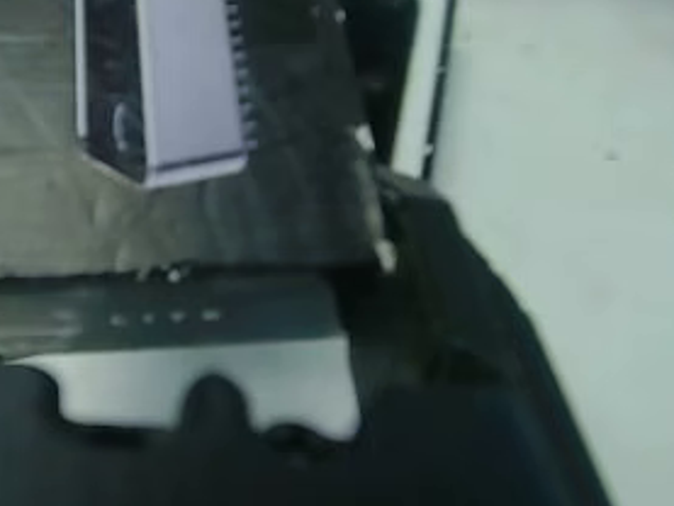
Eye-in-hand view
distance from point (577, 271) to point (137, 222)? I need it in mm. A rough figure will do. about 161 millimetres
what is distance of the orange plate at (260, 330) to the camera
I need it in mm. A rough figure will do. not in this picture
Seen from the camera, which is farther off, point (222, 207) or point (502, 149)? point (502, 149)
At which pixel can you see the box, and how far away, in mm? (392, 69), 215 millimetres
